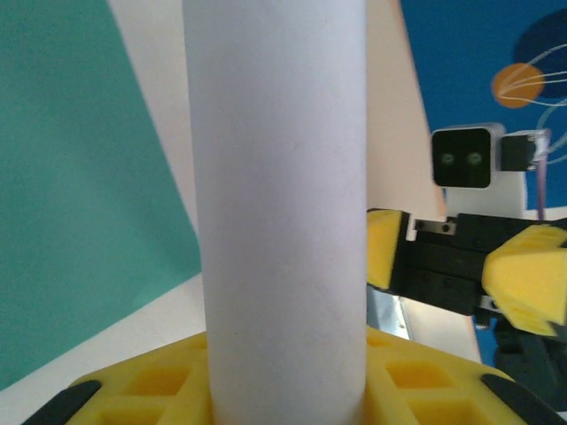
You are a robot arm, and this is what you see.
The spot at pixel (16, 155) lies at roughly 0.26 m from the camera.
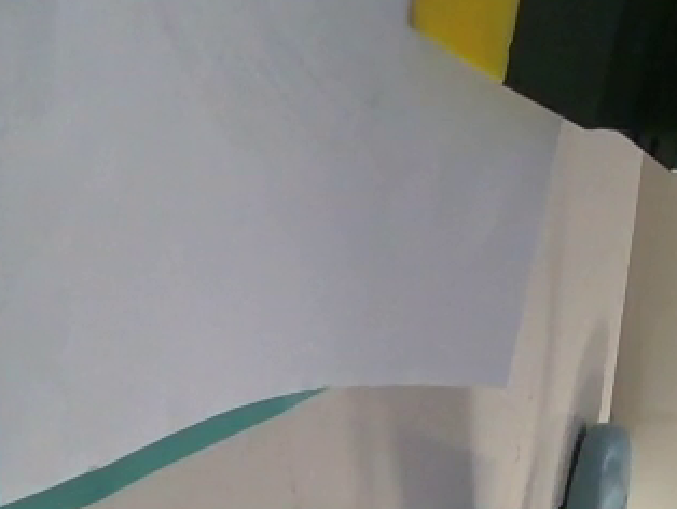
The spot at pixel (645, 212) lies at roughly 0.73 m from the camera.
